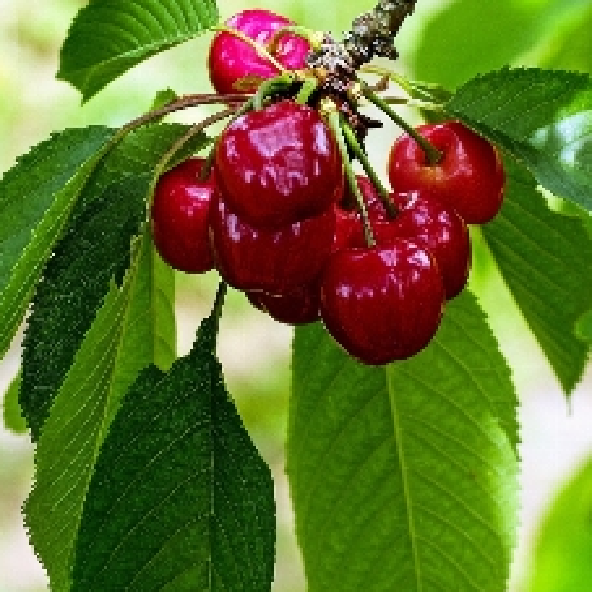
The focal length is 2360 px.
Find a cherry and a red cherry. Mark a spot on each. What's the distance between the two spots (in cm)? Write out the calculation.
Cherry: at (269, 249), depth ≈ 41.7 cm
Red cherry: at (382, 301), depth ≈ 41.4 cm
Difference in the image plane ≈ 2.2 cm
Depth difference = 41.7 - 41.4 = 0.3 cm
Total distance = √(difference in the image plane² + depth difference²) = √(2.2² + 0.3²) = 2.2 cm
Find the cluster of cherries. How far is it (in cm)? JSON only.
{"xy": [322, 209], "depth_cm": 41.4}
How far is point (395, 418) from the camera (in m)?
0.486
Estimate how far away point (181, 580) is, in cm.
41.6
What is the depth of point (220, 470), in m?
0.427
